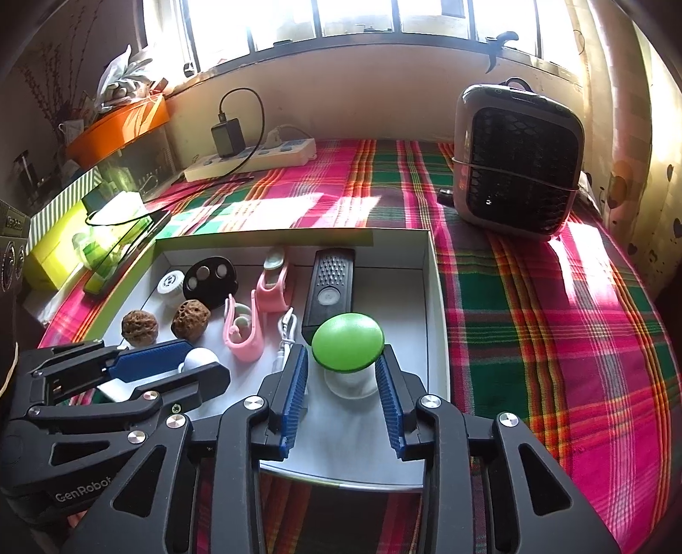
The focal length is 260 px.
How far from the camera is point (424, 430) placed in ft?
0.225

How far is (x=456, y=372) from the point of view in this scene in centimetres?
13.1

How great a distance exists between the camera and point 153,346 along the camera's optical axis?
0.125m

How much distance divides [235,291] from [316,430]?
11.3 centimetres

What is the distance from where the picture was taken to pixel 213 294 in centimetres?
17.3

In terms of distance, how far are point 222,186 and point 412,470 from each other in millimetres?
425

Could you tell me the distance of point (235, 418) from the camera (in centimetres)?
6.8

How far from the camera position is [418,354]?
0.458 feet

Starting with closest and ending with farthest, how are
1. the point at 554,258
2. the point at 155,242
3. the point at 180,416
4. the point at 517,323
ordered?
the point at 180,416 → the point at 517,323 → the point at 554,258 → the point at 155,242

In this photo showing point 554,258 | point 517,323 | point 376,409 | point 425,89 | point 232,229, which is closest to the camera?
point 376,409

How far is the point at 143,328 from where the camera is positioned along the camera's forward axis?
148 millimetres

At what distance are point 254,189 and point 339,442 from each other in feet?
1.038

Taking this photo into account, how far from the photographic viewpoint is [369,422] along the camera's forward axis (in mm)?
117

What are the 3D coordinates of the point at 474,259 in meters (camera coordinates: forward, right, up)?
(0.193, 0.107, 0.015)

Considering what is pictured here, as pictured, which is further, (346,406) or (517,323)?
(517,323)

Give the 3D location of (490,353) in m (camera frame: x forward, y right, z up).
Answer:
(0.135, 0.090, -0.045)

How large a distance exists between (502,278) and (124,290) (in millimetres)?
309

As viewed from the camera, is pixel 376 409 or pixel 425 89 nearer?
pixel 376 409

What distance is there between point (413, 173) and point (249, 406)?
33.1 centimetres

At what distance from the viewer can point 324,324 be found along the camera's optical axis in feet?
0.393

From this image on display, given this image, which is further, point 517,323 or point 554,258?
point 554,258

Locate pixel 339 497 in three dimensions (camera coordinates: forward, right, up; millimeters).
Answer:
(91, -1, -102)

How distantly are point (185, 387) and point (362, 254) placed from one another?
0.455 ft
